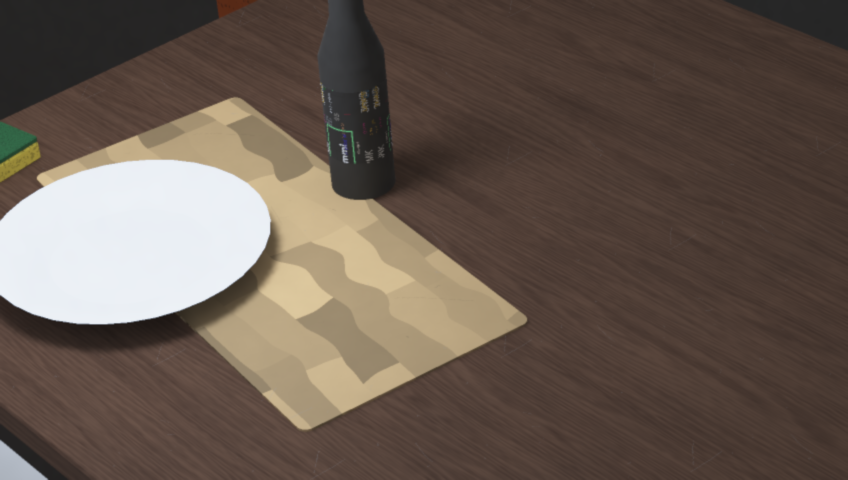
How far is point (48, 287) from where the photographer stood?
5.731ft

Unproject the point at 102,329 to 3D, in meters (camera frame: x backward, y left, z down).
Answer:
(-1.707, 0.275, 0.077)

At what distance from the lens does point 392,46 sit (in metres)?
2.08

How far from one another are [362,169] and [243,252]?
0.471ft

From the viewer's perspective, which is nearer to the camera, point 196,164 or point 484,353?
point 484,353

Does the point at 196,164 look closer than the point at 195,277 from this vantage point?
No

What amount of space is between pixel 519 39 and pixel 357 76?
13.81 inches

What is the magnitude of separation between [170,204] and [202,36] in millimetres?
334

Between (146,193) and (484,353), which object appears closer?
(484,353)

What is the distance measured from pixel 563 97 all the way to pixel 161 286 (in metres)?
0.47

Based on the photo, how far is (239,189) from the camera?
6.004 feet

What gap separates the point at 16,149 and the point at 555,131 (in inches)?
20.38

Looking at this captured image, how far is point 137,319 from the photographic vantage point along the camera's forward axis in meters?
1.67

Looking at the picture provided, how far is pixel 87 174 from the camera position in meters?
1.87

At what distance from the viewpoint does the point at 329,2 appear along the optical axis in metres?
1.75

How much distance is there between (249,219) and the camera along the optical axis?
1795mm

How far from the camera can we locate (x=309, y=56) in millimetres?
2072

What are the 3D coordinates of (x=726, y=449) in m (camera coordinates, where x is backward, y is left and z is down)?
(-1.528, -0.232, 0.161)

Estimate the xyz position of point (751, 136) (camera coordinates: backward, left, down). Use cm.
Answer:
(-189.0, -31.0, -9.8)

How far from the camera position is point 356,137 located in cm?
180.1

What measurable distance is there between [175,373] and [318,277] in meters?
0.17
